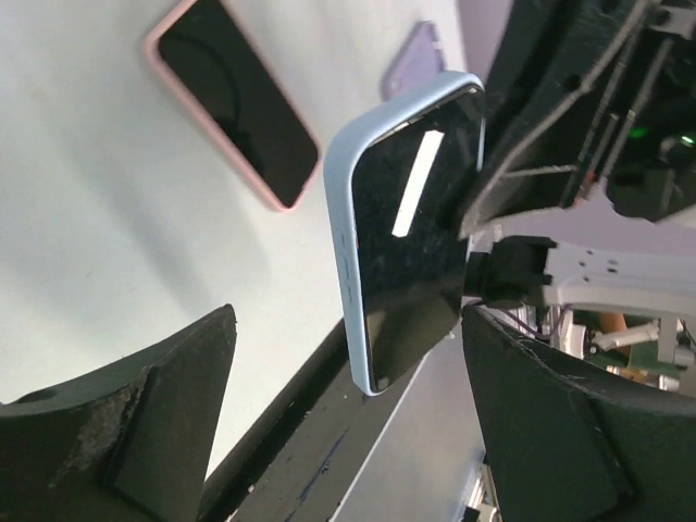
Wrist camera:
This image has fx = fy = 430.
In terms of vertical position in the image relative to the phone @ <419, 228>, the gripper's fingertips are further down.
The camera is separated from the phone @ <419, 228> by 173mm.
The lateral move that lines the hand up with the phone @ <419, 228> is 29mm right.
